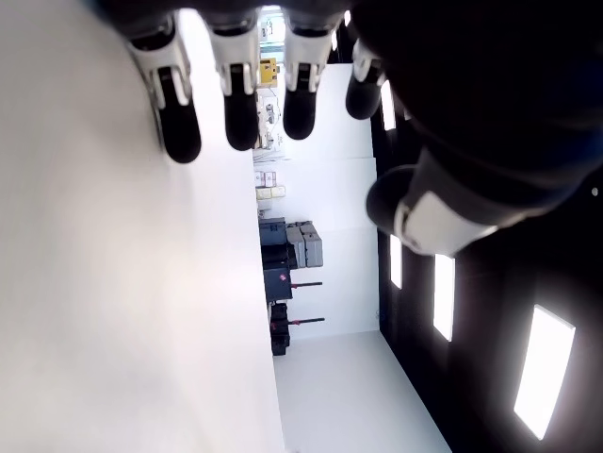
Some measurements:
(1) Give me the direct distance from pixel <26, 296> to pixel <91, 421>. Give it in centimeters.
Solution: Approximately 2.8 centimeters.
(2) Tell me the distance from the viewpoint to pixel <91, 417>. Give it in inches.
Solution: Approximately 2.3 inches.
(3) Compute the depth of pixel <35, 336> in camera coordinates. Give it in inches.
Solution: Approximately 1.8 inches.
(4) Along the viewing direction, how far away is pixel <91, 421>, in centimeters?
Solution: Approximately 5.7 centimeters.
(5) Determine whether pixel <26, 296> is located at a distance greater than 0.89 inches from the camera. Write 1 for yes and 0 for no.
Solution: 1
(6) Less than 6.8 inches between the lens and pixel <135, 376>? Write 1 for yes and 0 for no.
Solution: 1
